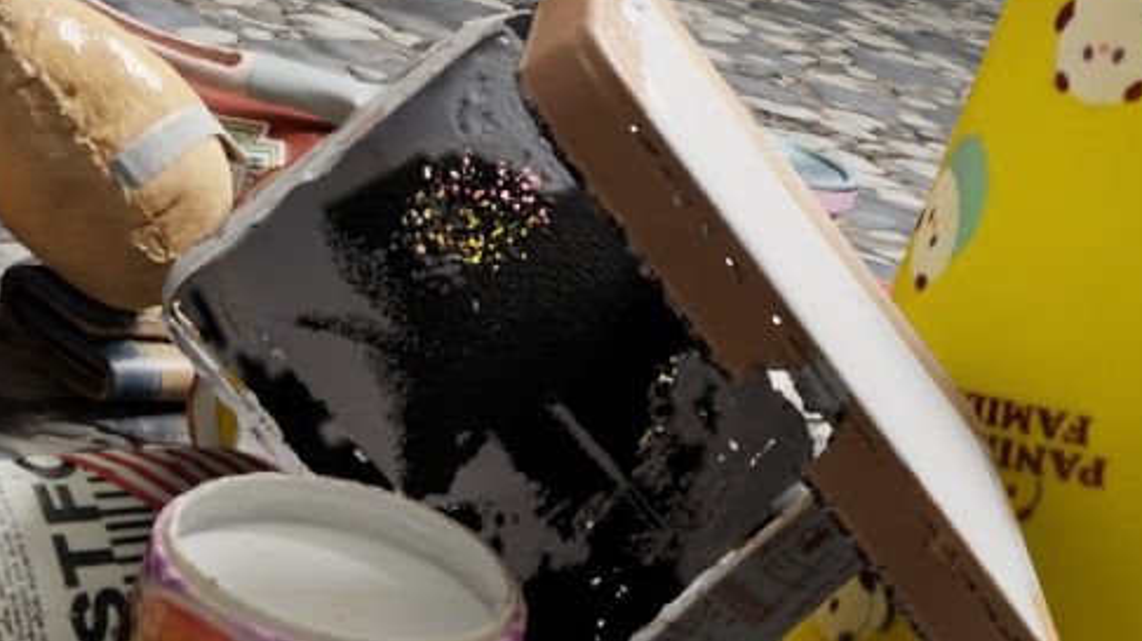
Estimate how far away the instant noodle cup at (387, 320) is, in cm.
67.8
